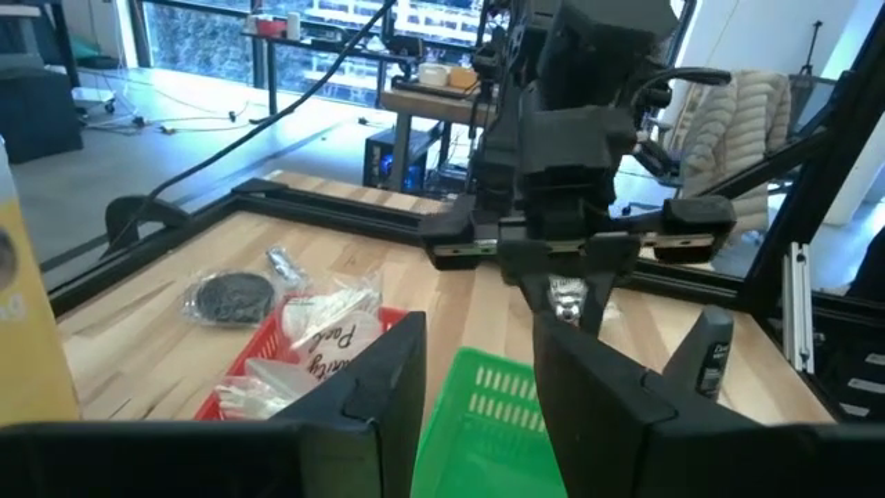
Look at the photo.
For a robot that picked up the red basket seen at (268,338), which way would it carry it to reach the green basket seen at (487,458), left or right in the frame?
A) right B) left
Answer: A) right
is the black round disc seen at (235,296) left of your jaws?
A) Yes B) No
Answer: A) Yes
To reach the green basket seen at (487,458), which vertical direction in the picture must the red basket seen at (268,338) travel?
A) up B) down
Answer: B) down
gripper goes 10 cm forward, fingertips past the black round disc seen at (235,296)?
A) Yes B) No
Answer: B) No
